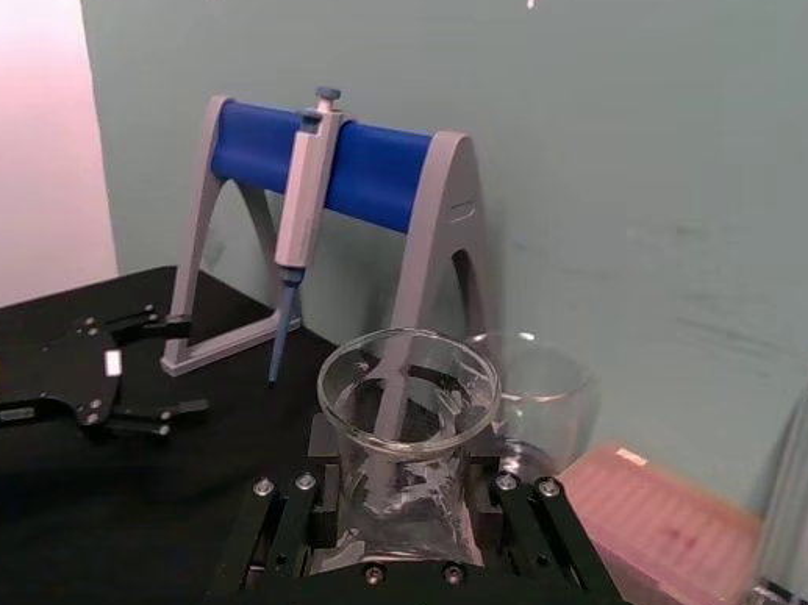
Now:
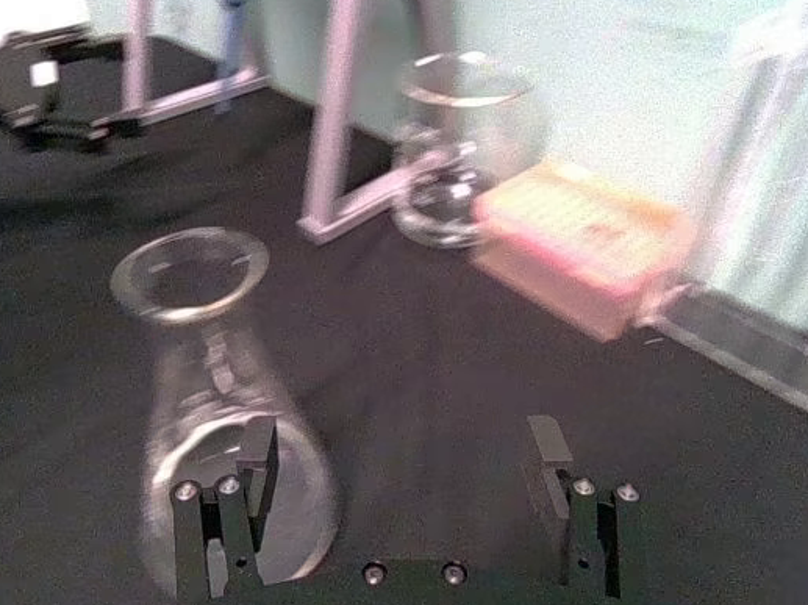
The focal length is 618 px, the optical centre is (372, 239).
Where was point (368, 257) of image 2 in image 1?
hidden
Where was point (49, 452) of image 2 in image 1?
out of view
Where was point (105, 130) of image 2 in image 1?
[171, 423]
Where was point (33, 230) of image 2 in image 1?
[72, 509]
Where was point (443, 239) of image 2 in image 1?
hidden
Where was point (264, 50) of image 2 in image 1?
[300, 293]
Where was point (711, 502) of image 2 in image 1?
out of view
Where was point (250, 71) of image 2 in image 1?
[285, 312]
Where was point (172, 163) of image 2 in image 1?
[213, 421]
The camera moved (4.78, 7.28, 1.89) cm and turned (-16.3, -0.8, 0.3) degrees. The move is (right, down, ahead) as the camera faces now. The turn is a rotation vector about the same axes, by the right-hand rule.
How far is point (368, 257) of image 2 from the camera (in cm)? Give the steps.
Match in image 1: hidden, so can't triangulate
Estimated depth ~ 44.7 cm
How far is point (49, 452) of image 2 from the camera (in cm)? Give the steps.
Match in image 1: out of view, so can't triangulate
Estimated depth ~ 31.1 cm
